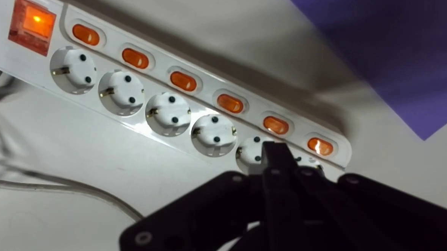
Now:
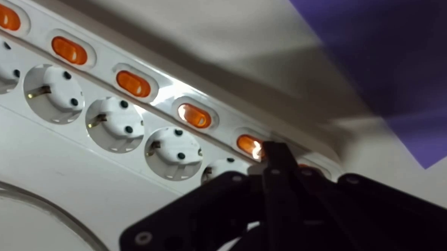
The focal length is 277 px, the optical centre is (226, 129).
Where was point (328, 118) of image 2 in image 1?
[332, 103]
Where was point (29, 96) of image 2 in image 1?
[101, 95]
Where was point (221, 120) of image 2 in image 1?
[250, 106]
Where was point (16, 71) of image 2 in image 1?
[86, 78]
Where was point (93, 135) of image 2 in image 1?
[150, 123]
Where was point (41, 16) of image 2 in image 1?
[114, 33]
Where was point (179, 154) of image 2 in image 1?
[215, 138]
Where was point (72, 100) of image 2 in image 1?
[130, 98]
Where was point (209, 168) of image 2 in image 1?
[240, 148]
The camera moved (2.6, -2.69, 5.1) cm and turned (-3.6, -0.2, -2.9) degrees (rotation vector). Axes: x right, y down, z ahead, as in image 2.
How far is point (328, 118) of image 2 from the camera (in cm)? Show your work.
Same point in image 1: (332, 103)
Lens distortion: small
Without the rotation = (332, 103) rotated by (3.6, 0.2, 2.9) degrees = (336, 91)
Shift in y = 91 - 118 = -27 px
Pixels from centre = 91 - 129 = -38 px
Depth = (focal length * move down - pixels from centre * move ahead) / shift = (277 * (-2.69) - (-38) * 5.1) / (-27) = (-745.13 - (-193.8)) / (-27) = -551.33 / (-27) = 20.4 cm
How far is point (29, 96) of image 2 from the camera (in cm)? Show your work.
Same point in image 1: (101, 95)
Lens distortion: small
Without the rotation = (101, 95) rotated by (3.6, 0.2, 2.9) degrees = (103, 71)
Shift in x = 103 - 29 = 74 px
Pixels from centre = 103 - 226 = -123 px
Depth = (focal length * move right - pixels from centre * move ahead) / shift = (277 * 2.6 - (-123) * 5.1) / 74 = (720.2 - (-627.3)) / 74 = 1347.5 / 74 = 18.2 cm
